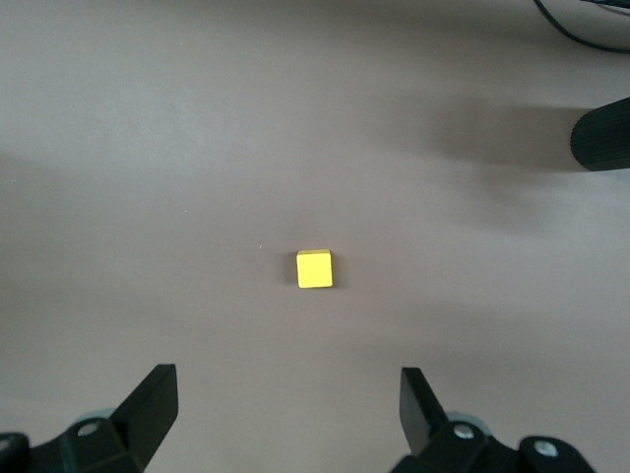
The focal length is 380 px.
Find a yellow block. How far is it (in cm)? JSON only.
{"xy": [313, 261], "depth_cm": 55.9}
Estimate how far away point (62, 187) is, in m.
0.601
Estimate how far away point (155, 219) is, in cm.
60.4
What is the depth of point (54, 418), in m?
0.640
